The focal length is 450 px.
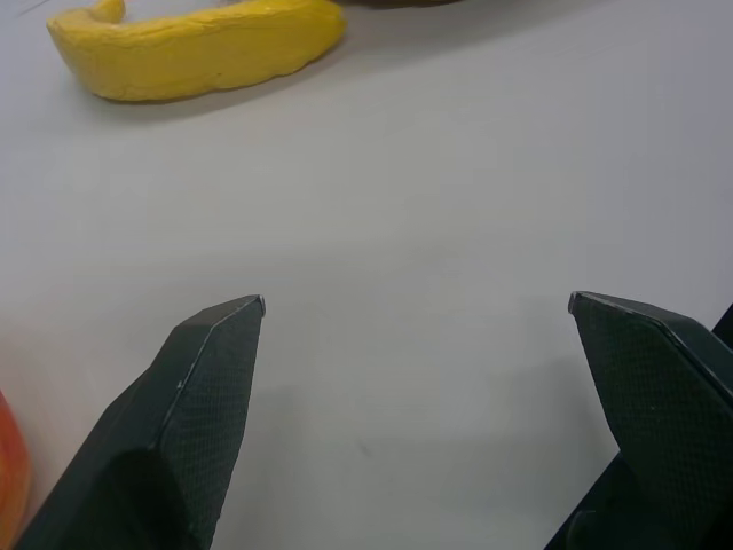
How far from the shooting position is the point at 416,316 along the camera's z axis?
12.7 cm

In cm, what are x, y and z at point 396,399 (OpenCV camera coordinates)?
(0.8, 3.1, 11.4)

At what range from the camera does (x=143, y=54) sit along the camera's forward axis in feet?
0.623

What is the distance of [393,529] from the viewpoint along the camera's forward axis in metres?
0.097

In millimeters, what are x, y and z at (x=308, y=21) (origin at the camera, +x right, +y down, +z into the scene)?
(-25, -111, 194)

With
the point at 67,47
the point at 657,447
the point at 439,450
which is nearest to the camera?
the point at 657,447

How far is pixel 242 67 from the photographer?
20.3 centimetres

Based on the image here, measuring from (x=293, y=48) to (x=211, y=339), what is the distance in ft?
0.564

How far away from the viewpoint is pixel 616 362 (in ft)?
0.272

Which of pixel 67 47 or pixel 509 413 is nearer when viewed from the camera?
pixel 509 413

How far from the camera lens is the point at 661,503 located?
7.0 cm

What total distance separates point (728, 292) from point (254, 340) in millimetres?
124

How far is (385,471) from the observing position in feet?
0.343

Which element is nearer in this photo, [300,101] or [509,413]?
[509,413]

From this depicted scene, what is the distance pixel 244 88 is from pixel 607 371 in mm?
200

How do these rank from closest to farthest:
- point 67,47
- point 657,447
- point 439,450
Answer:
point 657,447
point 439,450
point 67,47

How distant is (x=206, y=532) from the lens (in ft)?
0.218

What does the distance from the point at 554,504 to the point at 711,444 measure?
44 mm

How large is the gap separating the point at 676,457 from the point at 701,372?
0.047 feet

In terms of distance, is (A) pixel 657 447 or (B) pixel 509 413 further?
(B) pixel 509 413

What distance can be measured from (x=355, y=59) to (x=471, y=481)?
7.67 inches

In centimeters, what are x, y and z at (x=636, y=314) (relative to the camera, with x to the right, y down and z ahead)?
(4.7, 0.7, 7.7)

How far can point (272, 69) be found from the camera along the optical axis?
0.682 ft
